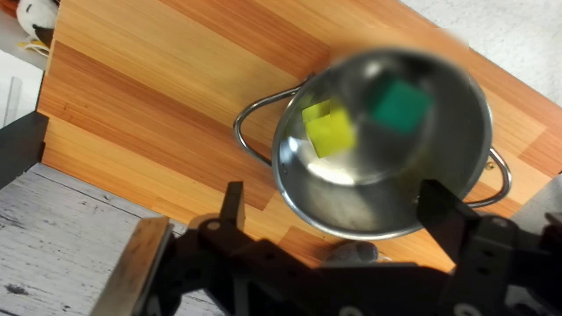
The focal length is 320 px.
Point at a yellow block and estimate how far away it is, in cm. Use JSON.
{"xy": [333, 131], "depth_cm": 22.3}
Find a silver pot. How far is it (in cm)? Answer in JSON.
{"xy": [360, 210], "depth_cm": 22.8}
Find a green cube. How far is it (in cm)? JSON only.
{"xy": [403, 105], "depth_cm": 22.6}
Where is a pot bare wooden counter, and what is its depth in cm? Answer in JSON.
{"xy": [153, 96], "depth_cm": 25.1}
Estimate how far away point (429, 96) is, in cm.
21.6
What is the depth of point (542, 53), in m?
0.675
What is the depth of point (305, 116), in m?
0.218
